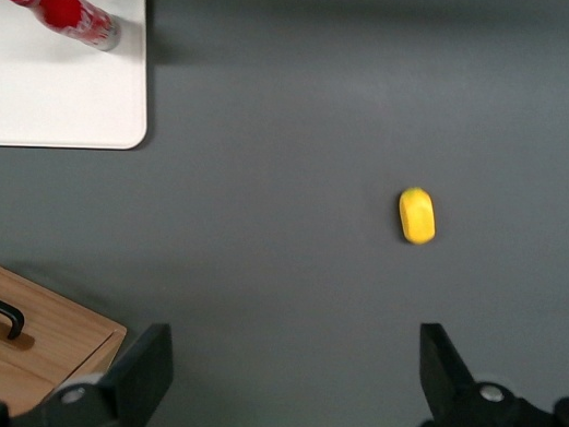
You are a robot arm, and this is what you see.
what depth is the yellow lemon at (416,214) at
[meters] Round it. 0.60 m.
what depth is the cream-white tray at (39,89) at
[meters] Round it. 0.60 m.
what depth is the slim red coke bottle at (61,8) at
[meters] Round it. 0.46 m.
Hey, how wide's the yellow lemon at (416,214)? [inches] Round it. 2 in.
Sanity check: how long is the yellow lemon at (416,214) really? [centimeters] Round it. 8 cm.
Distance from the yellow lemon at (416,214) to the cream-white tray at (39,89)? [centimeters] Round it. 57 cm.
